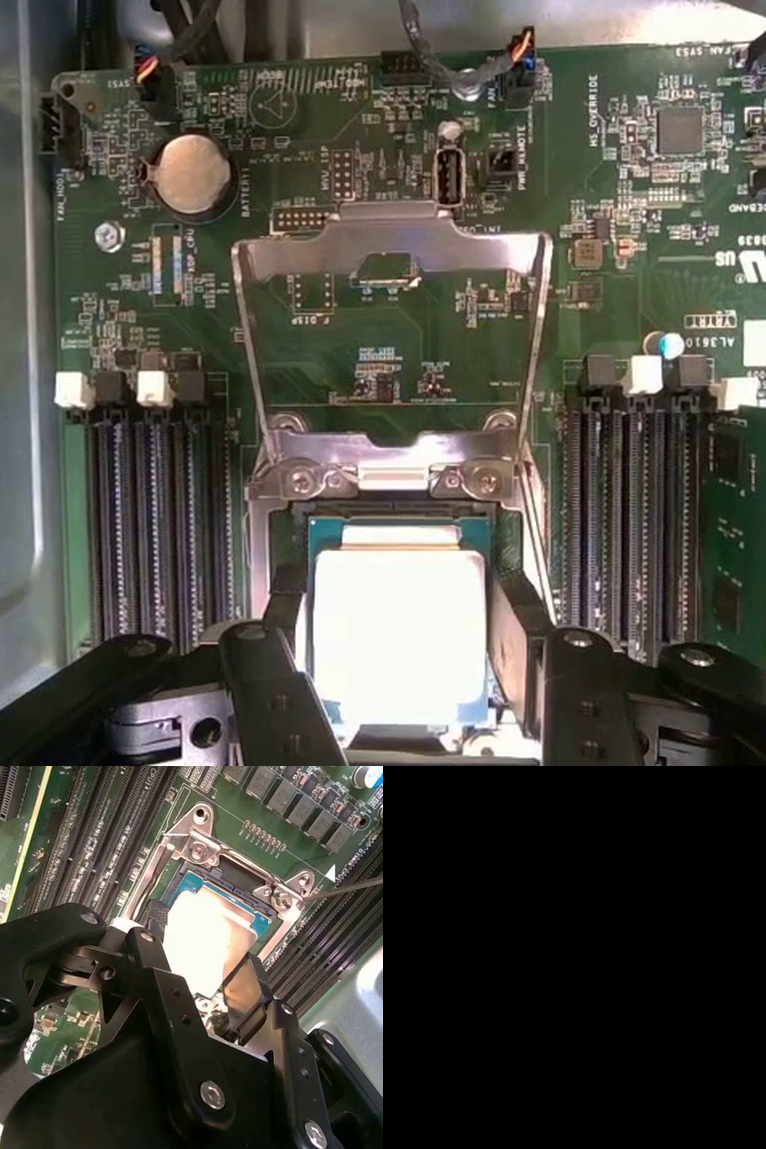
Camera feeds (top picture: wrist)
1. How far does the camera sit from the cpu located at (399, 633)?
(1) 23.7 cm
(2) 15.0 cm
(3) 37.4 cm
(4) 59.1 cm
(2) 15.0 cm
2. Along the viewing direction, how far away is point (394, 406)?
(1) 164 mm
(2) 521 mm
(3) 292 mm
(1) 164 mm
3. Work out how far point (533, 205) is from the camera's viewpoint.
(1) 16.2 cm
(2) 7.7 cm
(1) 16.2 cm
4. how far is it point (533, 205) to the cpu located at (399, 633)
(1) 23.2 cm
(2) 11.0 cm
(2) 11.0 cm
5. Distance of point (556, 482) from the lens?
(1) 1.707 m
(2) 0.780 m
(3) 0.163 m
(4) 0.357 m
(3) 0.163 m
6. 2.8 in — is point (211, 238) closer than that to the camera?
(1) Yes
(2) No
(2) No
